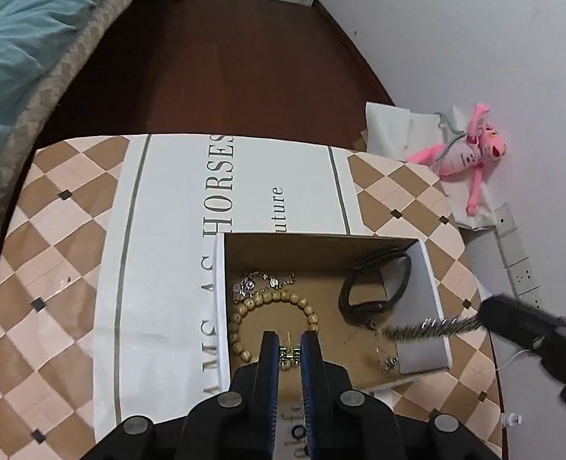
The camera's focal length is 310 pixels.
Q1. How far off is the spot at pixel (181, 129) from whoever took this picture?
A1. 95.4 cm.

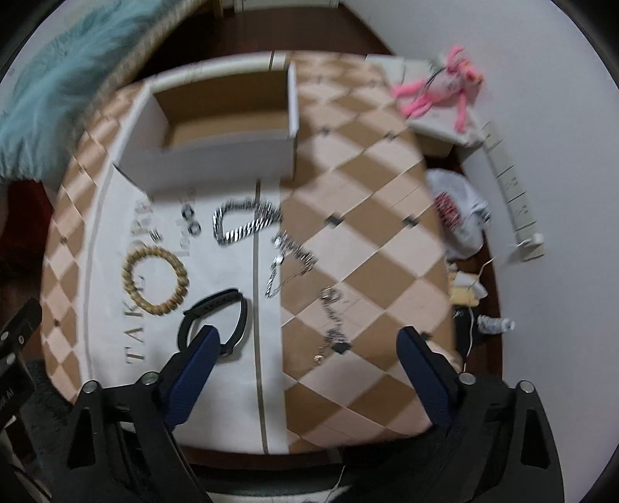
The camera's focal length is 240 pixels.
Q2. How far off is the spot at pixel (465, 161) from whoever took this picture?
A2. 67.4 cm.

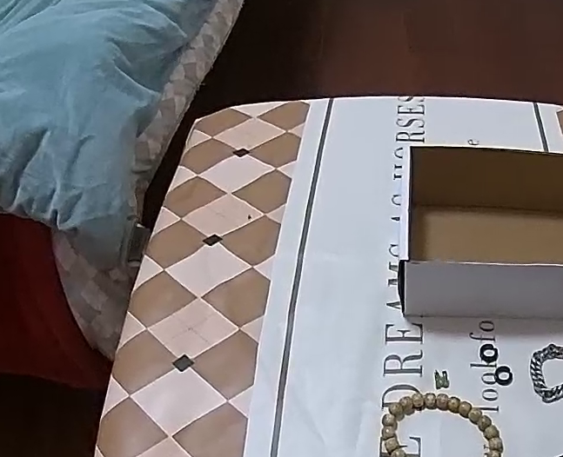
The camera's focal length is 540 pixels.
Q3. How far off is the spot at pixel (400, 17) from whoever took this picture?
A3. 164.3 cm.

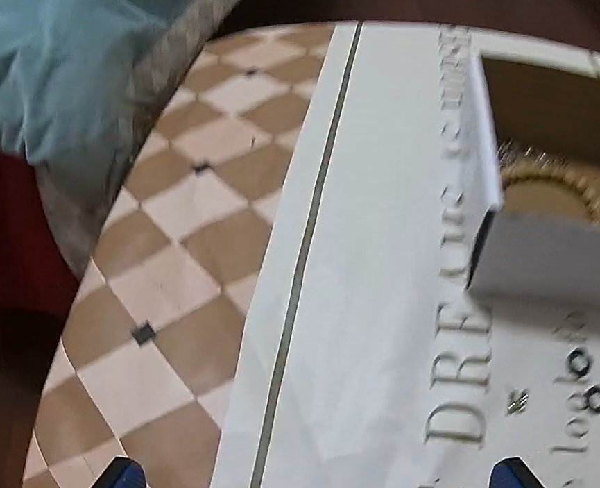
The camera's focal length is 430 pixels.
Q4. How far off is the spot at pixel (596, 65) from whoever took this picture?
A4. 31.3 cm.

